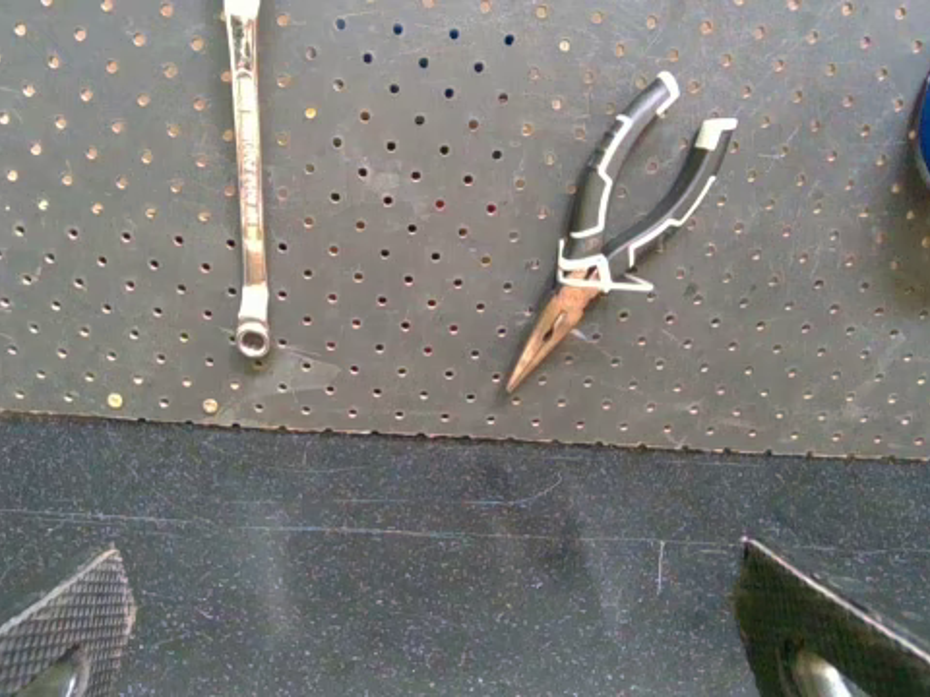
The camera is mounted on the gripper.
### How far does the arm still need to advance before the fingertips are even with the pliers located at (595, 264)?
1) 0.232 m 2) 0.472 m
1

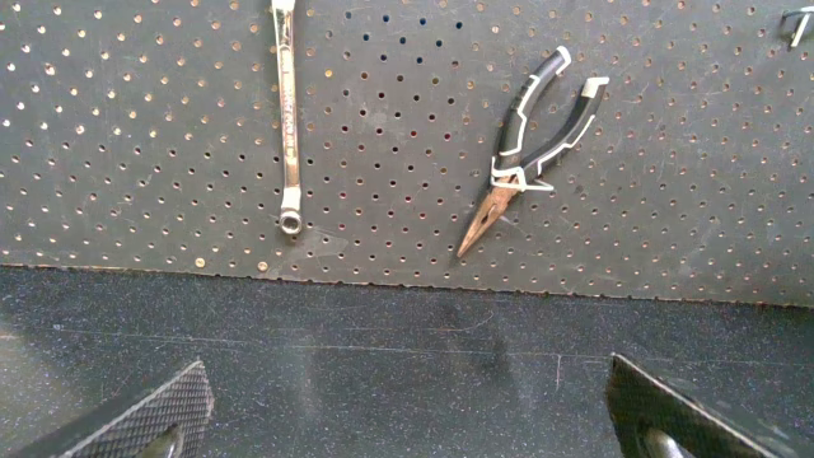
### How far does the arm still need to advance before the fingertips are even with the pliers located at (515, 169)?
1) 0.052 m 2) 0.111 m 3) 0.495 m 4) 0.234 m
4

